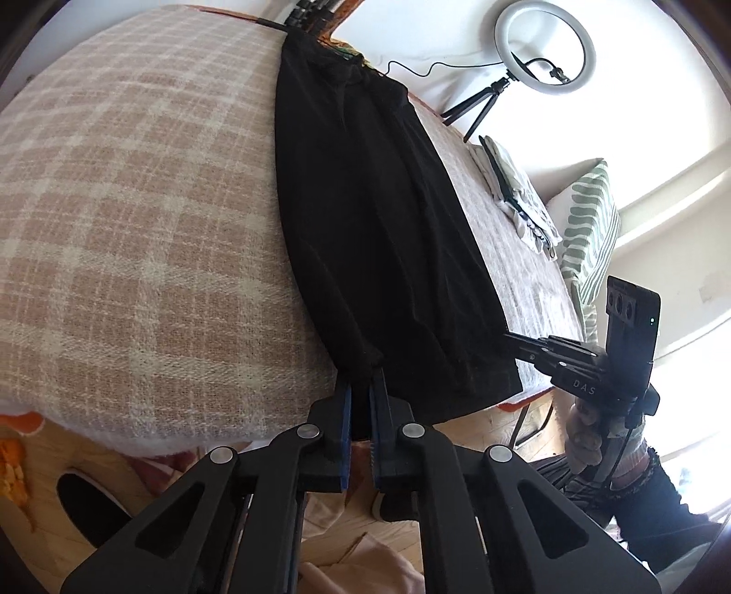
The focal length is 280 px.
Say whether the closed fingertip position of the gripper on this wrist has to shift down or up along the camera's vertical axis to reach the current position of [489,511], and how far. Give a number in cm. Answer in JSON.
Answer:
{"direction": "down", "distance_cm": 2.1}

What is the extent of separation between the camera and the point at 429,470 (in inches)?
2.42

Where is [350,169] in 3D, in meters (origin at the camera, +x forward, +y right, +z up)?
(0.202, -0.008, 0.104)

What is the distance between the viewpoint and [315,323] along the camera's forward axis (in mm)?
137

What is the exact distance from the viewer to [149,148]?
0.366 feet

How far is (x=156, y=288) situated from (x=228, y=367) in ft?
0.156

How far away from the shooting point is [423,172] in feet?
0.903

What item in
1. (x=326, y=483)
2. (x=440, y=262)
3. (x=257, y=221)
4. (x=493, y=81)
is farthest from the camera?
(x=493, y=81)

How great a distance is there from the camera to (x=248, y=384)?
0.109 m

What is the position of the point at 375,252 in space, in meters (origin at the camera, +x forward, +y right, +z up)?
(0.184, 0.010, 0.033)

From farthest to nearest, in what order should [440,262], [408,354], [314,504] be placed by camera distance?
[314,504]
[440,262]
[408,354]

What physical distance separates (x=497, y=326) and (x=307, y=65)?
1.208 ft

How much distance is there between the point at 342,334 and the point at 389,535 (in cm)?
60.1

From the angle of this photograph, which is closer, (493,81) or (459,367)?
(459,367)

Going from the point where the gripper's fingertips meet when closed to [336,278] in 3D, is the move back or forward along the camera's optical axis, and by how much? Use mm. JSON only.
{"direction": "forward", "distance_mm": 28}

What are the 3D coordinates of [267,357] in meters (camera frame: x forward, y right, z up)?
(0.119, -0.042, -0.025)

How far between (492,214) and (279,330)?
1.354 feet

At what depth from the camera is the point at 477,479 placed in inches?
2.48

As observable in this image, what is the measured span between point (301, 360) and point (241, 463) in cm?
6.6

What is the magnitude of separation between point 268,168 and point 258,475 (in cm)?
16.9

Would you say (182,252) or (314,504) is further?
(314,504)

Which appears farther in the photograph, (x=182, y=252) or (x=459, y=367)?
(x=459, y=367)

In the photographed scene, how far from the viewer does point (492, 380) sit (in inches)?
8.47

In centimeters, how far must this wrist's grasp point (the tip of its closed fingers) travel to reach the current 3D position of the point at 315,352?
2.4

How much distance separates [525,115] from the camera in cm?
55.3

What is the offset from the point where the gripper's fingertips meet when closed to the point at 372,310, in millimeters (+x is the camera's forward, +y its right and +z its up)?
(39, 7, 30)

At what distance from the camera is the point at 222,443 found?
0.096 m
